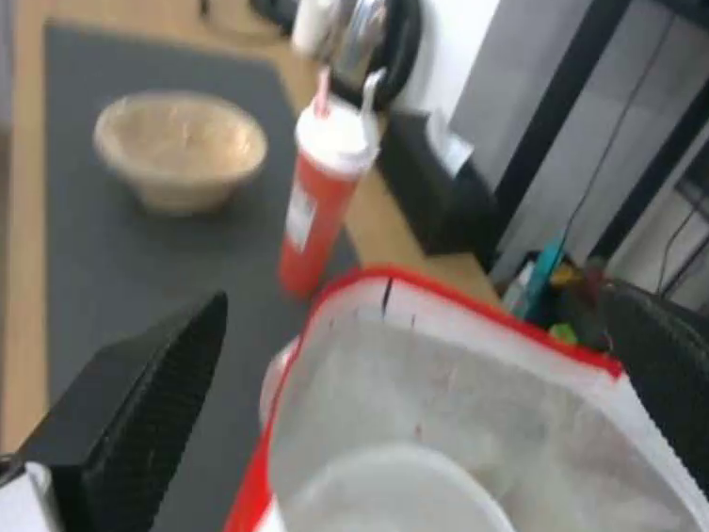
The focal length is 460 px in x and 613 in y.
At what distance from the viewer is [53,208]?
554 mm

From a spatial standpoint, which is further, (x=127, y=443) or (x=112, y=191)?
(x=112, y=191)

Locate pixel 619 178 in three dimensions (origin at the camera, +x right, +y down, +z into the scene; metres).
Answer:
(0.680, -0.168, 1.136)

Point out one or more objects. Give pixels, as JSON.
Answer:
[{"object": "wide white bowl", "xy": [400, 513]}]

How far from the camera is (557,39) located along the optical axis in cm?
83.2

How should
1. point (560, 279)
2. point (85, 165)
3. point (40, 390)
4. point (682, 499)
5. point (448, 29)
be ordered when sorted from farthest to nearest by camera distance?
point (560, 279)
point (448, 29)
point (85, 165)
point (40, 390)
point (682, 499)

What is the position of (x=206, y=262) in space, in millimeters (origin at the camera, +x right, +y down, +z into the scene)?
(-190, -3, 596)

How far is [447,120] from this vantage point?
34.29 inches

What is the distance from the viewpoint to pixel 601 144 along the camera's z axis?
1.056 meters

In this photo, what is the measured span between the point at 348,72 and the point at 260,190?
0.336 meters

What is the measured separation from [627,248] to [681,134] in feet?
1.733

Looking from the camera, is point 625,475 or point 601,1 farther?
point 601,1

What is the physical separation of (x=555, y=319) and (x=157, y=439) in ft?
3.769

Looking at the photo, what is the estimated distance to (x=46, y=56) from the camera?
0.697 meters

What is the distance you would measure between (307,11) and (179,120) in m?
0.428

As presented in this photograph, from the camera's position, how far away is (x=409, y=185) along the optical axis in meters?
0.786

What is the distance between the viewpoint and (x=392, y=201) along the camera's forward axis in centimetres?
83.5

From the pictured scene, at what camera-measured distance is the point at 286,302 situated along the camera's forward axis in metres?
0.607
